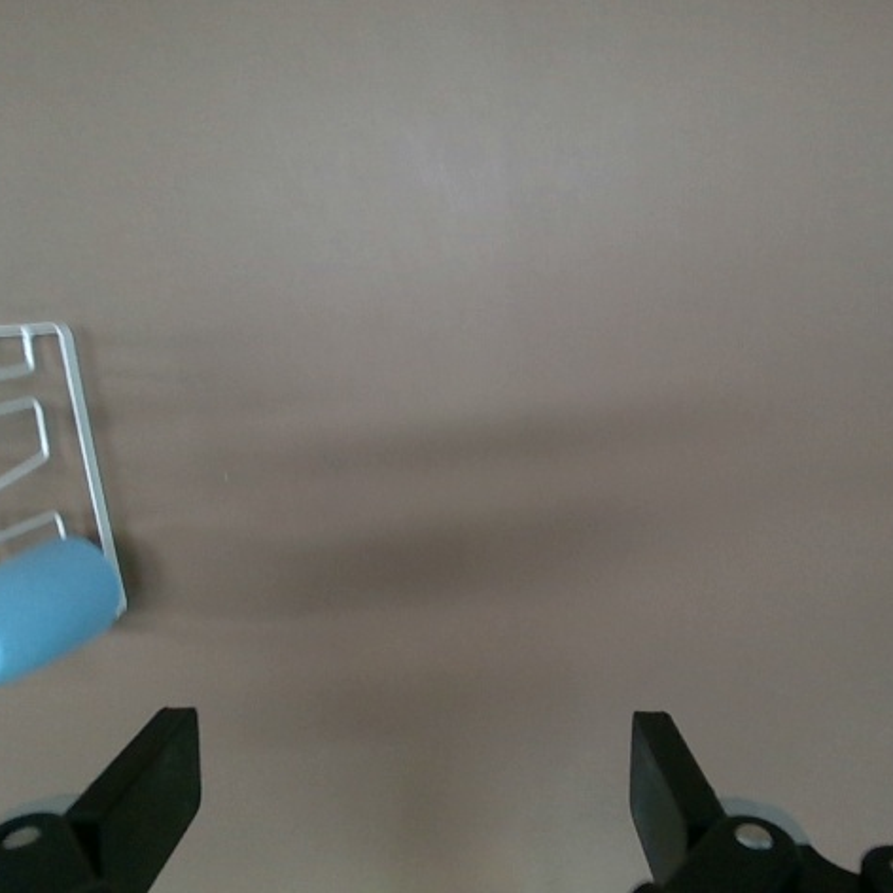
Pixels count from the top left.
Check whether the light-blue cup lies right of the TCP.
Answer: No
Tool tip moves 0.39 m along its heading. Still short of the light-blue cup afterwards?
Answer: No
